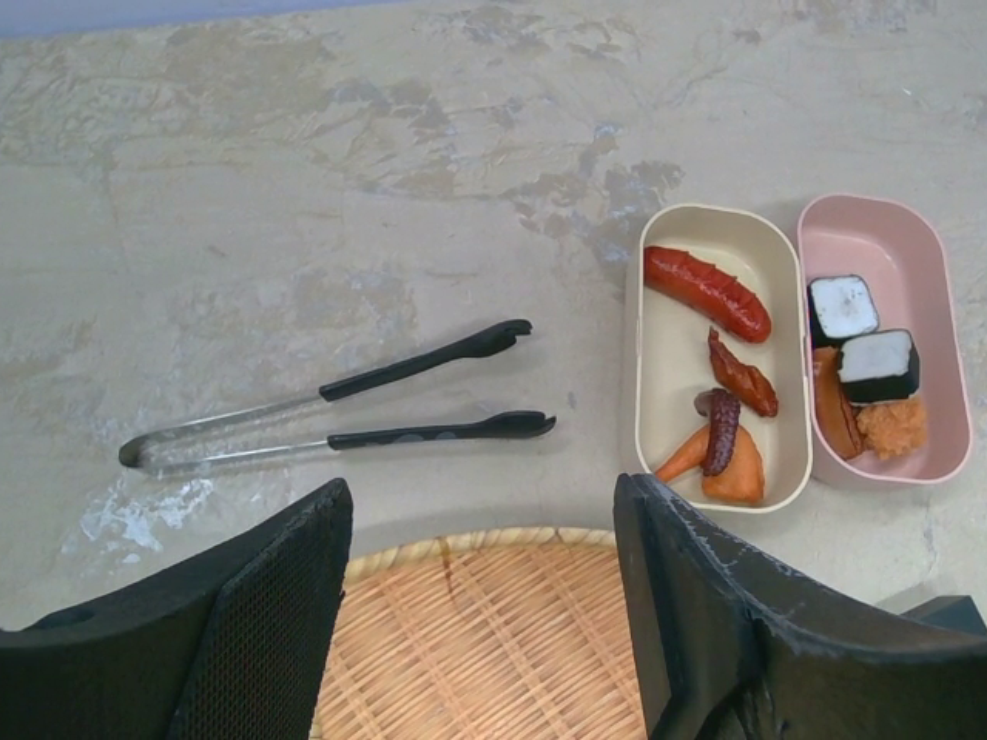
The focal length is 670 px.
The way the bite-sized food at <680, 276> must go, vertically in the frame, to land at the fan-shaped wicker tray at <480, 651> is down.
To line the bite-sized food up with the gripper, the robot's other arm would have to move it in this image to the left.
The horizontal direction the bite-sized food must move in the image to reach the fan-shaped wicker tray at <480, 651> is left.
